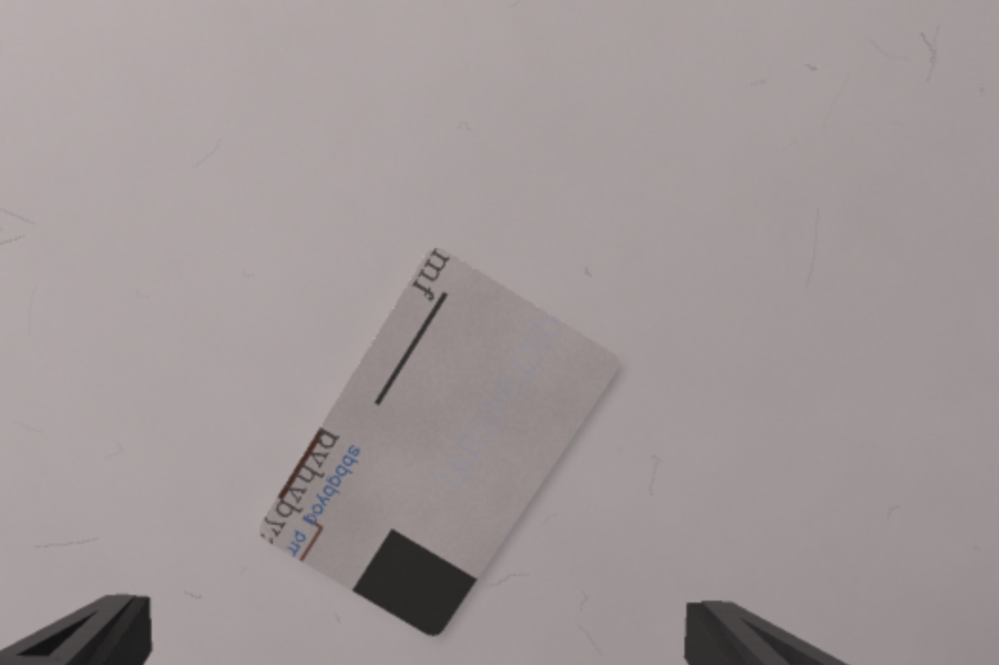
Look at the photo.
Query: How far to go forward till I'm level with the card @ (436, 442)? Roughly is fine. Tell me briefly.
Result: Looks like 3 in.
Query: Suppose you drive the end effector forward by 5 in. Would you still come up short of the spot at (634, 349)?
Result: No.
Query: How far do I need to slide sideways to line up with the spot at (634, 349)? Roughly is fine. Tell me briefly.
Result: I'd say 2 in to the right.
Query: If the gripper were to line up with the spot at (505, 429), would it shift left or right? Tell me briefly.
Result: Looks like right.
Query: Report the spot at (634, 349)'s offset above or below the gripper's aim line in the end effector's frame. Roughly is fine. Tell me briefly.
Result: Move 1 in up.
